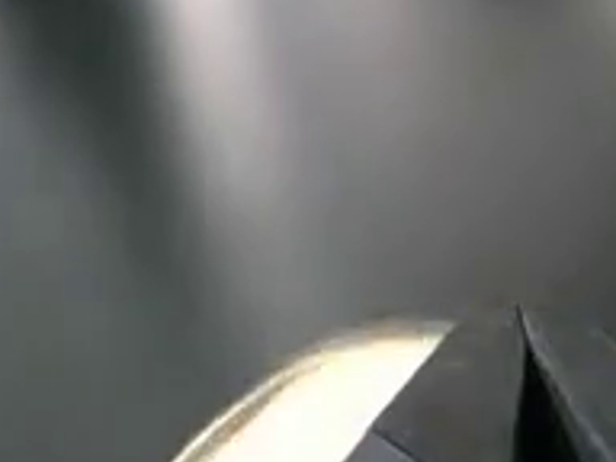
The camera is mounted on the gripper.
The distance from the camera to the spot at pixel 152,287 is 255 millimetres.
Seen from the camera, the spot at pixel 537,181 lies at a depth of 267 millimetres.
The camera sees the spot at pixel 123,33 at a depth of 335 millimetres.
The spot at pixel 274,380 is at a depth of 229 millimetres.
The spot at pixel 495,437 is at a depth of 73 millimetres.
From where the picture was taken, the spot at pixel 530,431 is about 86 millimetres away.
